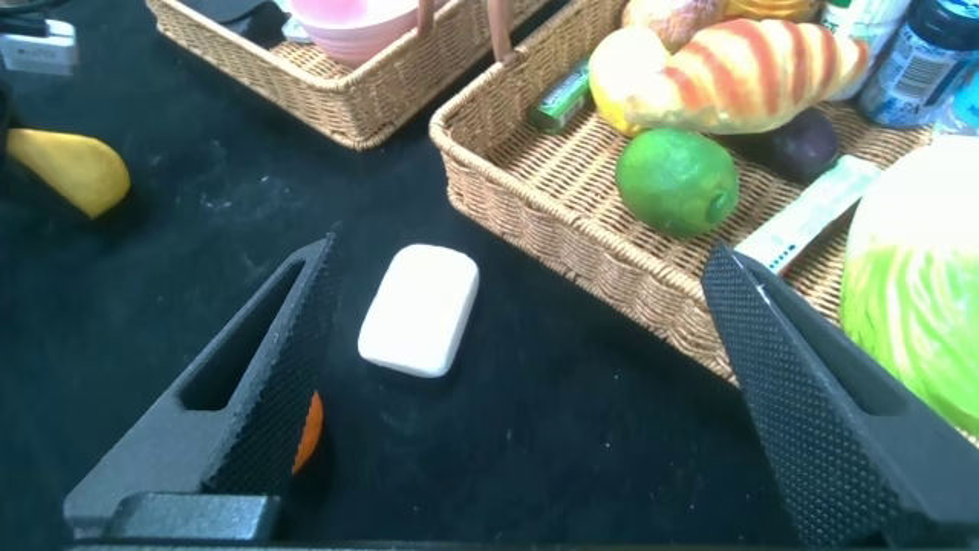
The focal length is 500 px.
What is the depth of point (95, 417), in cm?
32.5
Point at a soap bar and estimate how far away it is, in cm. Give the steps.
Pixel: (413, 328)
Edges: (399, 370), (440, 246)
Span in the image = sqrt((440 - 399)^2 + (370 - 246)^2) = 131 px
Real span: about 8.7 cm
Depth = focal length * real span / span in the image = 500 * 8.7 / 131 = 33.2 cm
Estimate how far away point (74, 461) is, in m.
0.310
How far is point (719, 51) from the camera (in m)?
0.297
